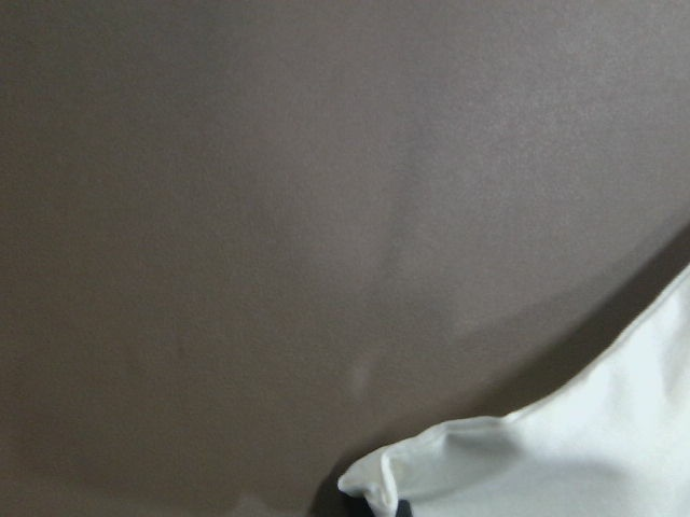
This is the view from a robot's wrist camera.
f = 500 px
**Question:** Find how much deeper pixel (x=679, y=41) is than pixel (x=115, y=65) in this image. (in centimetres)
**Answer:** 3.7 centimetres

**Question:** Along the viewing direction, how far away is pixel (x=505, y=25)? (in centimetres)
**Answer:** 16.4 centimetres

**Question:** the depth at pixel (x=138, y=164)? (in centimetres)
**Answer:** 14.1 centimetres

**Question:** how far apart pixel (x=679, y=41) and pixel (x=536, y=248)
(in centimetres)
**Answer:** 9.4 centimetres

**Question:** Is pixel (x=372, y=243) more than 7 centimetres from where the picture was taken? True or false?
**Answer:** True

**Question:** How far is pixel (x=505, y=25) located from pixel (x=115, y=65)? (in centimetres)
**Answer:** 12.1 centimetres

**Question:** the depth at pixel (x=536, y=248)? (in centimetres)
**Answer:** 16.5 centimetres

